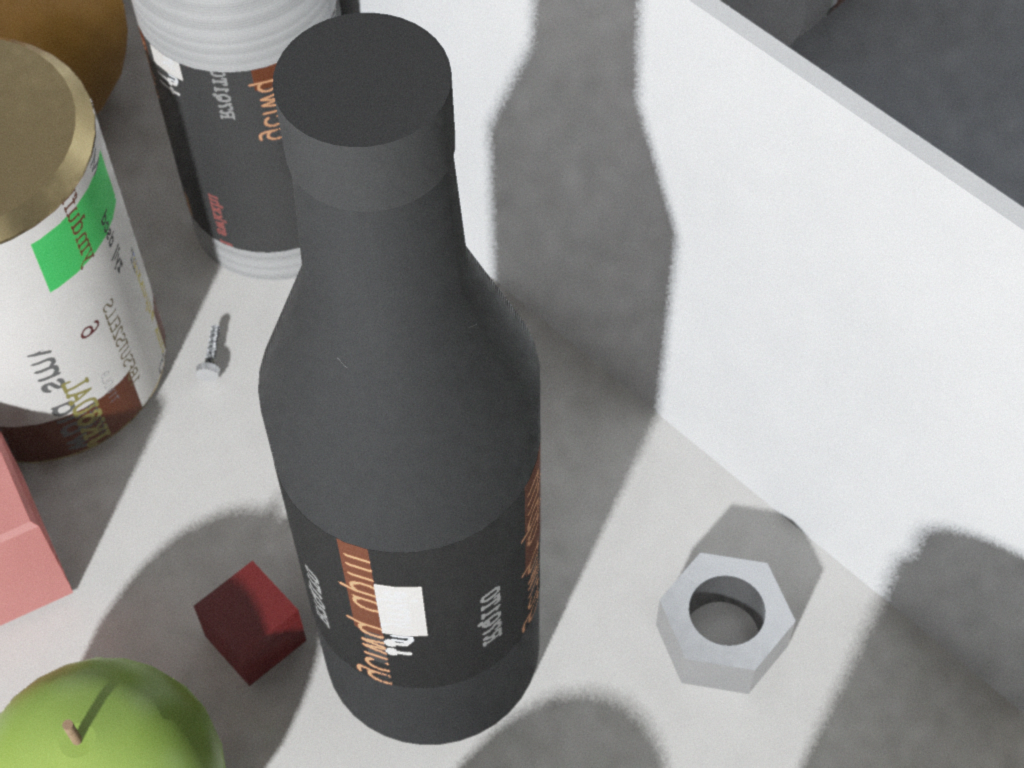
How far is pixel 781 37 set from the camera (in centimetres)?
58.0

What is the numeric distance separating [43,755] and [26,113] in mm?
162

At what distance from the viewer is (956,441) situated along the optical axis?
414 mm

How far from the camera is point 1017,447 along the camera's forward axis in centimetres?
39.7

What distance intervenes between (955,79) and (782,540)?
18.8 cm

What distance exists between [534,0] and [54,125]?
0.415 ft

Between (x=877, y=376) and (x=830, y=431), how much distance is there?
0.037 metres

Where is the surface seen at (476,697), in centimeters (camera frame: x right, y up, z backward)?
(-0.9, -8.1, -45.0)

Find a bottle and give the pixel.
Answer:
(401, 396)

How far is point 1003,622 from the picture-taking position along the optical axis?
451 mm

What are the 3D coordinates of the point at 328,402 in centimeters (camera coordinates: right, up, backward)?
(-3.6, -0.4, -34.2)

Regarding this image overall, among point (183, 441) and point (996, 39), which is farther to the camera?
point (996, 39)

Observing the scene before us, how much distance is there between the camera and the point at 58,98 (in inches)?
17.71

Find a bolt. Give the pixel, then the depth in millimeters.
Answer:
(209,366), 528 millimeters

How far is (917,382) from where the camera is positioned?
0.411m

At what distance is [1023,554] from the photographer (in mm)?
423

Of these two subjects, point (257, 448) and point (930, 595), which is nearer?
point (930, 595)

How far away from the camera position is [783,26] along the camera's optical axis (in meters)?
0.575
